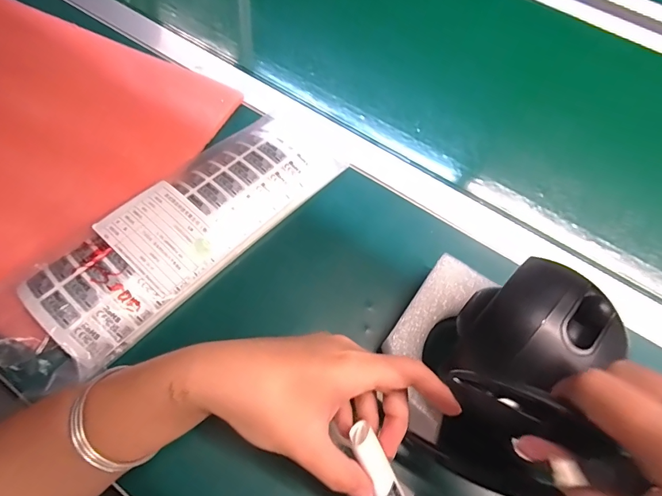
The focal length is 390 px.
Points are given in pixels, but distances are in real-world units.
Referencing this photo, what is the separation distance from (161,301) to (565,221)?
404 millimetres

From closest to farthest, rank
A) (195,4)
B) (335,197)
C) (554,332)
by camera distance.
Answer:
(554,332)
(335,197)
(195,4)

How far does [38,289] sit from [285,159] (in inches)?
9.39

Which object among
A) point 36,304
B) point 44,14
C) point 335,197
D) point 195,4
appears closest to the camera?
point 36,304

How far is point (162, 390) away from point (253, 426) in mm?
55

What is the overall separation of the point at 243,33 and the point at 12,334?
1.02 meters

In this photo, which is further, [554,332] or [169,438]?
[169,438]

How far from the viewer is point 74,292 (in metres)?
0.32

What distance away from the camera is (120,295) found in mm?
321

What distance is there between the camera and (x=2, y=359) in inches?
11.27

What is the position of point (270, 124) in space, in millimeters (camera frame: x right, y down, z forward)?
(-67, -136, 425)

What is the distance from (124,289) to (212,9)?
38.04 inches

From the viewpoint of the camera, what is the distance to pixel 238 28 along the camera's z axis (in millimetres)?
1072

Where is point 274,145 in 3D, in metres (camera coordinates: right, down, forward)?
(-0.058, -0.106, 0.398)

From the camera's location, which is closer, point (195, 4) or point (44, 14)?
point (44, 14)

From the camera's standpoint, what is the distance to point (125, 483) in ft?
0.89

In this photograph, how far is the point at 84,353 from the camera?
0.995ft

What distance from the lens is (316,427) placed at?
0.702 ft

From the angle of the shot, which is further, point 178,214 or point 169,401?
point 178,214

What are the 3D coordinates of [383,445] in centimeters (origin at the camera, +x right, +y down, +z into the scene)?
(3.3, 12.3, 24.1)

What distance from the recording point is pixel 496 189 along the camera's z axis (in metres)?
0.43

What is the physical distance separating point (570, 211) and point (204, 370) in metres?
0.39

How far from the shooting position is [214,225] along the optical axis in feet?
1.18
